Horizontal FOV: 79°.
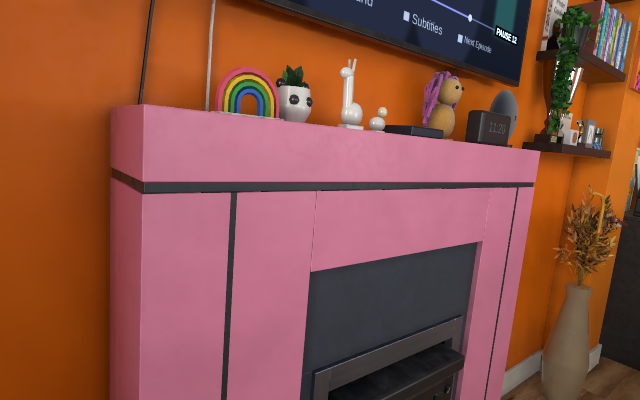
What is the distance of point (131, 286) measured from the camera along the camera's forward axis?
0.564m

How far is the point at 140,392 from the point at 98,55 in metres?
0.516

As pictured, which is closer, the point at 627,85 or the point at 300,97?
the point at 300,97

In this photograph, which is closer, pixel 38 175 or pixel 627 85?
pixel 38 175

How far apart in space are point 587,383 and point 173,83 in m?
2.389

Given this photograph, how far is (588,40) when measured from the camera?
148.9 centimetres

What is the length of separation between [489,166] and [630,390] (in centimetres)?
179.2

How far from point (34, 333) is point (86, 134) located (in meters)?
0.332

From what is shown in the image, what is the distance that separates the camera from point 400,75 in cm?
106.2

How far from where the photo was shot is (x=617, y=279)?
7.331 ft

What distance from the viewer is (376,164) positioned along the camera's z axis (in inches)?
30.35

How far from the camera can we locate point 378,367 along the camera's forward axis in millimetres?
893

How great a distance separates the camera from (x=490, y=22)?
1.147 m

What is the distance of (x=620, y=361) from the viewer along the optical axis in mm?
2234

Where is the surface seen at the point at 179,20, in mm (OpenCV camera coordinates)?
(-248, -317, 687)

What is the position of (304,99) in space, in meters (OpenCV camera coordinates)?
(-0.029, -0.191, 0.739)

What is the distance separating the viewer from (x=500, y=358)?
1297 millimetres

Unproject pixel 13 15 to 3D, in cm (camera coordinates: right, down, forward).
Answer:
(-43.2, -26.0, 54.9)

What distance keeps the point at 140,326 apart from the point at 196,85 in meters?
0.431

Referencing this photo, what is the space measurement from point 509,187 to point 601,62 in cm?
87.1

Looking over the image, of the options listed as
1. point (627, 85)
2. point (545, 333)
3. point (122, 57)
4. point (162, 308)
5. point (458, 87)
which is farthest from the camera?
point (545, 333)

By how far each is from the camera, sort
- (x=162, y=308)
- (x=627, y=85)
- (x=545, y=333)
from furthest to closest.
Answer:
(x=545, y=333) > (x=627, y=85) > (x=162, y=308)

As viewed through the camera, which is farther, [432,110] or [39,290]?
[432,110]
